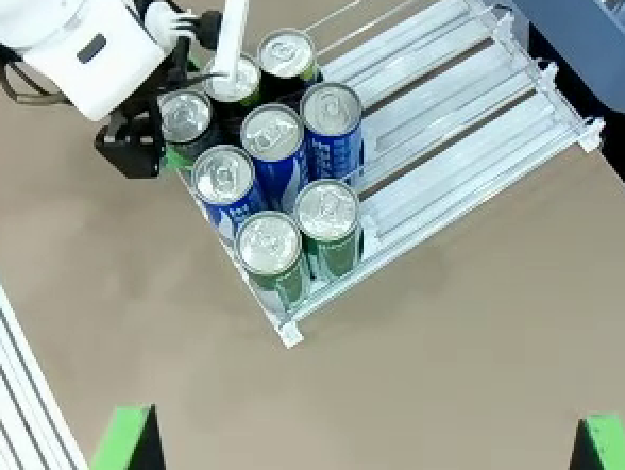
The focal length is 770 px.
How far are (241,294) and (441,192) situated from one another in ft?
0.713

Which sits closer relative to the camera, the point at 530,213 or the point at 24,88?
the point at 530,213

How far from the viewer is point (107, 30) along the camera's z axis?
0.458m

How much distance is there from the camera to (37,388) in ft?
2.757

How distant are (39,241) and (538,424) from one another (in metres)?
0.525

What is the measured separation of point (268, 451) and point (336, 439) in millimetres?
63

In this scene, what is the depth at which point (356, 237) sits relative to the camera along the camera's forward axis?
24.58 inches

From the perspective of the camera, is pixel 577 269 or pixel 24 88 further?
pixel 24 88

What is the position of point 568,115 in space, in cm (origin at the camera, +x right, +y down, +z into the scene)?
(26.5, -12.3, 75.6)

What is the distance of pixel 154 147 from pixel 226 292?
0.629 feet

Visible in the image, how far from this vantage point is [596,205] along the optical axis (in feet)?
2.390

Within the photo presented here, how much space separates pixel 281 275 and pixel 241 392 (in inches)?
6.33

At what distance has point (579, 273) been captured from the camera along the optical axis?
70.8 centimetres

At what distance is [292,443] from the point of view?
679mm

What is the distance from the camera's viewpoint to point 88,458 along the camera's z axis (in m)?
0.682

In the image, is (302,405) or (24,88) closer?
(302,405)

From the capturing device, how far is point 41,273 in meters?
0.748

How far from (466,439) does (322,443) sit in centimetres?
13.1

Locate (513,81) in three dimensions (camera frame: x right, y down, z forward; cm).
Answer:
(21.0, -16.0, 77.3)

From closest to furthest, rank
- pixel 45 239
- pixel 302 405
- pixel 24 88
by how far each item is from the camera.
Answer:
1. pixel 302 405
2. pixel 45 239
3. pixel 24 88

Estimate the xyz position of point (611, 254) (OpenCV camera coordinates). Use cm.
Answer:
(29.2, 2.0, 71.1)

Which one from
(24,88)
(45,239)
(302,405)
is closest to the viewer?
(302,405)

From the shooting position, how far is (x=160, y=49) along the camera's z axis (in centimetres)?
48.3
